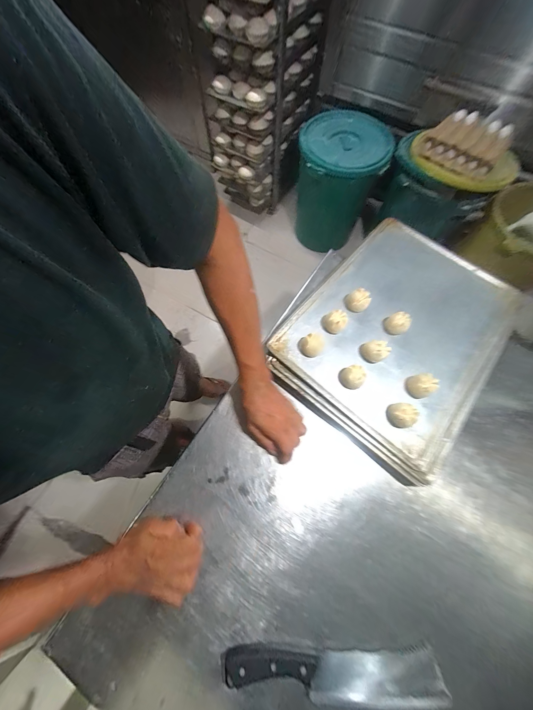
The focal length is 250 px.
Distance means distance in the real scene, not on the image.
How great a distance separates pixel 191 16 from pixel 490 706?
6.562 feet

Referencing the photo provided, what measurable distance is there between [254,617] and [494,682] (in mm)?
342

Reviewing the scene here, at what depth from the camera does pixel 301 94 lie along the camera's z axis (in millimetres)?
1279

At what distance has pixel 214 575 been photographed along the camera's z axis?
374mm

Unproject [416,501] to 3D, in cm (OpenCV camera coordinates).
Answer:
(25.3, 24.7, 41.6)

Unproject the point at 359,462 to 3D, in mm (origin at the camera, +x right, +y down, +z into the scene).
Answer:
(164, 188, 434)

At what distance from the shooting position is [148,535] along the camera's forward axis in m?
0.35

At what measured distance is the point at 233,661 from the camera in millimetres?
331

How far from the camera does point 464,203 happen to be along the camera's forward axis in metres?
1.02

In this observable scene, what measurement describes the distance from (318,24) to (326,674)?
1967 mm

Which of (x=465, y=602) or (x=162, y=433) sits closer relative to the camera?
(x=465, y=602)

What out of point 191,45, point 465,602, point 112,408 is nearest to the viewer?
point 112,408

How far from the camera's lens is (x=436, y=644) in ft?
1.17

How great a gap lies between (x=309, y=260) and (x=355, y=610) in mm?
1497

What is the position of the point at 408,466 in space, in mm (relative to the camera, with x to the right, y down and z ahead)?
(229, 180, 399)

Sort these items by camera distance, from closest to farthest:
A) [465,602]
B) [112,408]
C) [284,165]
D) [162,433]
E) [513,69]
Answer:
[112,408] < [465,602] < [162,433] < [513,69] < [284,165]

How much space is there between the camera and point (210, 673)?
336mm

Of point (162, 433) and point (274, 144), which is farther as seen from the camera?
point (274, 144)

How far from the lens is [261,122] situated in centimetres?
115.6

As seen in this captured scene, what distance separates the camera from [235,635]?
34.8 centimetres

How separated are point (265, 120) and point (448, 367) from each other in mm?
1373

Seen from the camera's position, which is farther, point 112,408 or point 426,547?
point 426,547

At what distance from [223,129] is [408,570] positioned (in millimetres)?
1732
